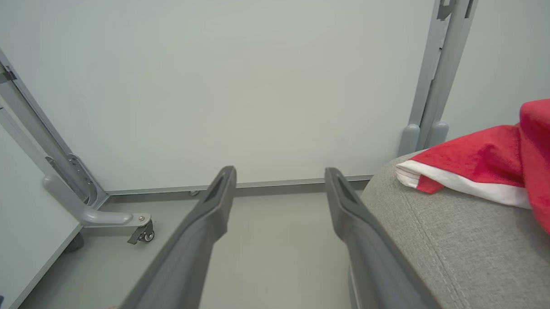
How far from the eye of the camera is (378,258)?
0.064m

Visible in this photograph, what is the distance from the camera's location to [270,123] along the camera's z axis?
56.1cm

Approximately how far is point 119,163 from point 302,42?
0.619 metres

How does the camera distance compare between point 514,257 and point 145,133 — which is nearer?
point 514,257

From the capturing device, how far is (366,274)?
0.209 ft

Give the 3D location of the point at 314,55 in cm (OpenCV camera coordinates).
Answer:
(8.3, -20.8, 46.6)

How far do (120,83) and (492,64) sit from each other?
824 millimetres

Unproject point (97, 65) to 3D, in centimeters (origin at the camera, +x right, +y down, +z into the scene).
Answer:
(-40.4, -20.4, 49.0)

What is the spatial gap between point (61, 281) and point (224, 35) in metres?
0.764

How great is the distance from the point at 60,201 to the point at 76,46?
39.8cm

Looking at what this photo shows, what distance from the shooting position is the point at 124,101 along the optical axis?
54.2 centimetres

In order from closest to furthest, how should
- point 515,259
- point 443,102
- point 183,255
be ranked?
point 183,255, point 515,259, point 443,102

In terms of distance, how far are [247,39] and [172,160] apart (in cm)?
39.6

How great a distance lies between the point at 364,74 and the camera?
0.485 metres

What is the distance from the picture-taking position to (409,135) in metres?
0.552

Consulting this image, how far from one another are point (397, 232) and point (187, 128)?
0.517 meters

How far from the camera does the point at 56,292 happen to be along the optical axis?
543mm

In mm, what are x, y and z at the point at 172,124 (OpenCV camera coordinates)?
(-264, -79, 573)

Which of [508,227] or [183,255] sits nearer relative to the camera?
[183,255]

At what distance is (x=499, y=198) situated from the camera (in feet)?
0.652

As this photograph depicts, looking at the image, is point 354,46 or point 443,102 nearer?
point 354,46

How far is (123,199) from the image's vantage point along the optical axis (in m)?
0.804

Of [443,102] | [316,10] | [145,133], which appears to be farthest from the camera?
[145,133]
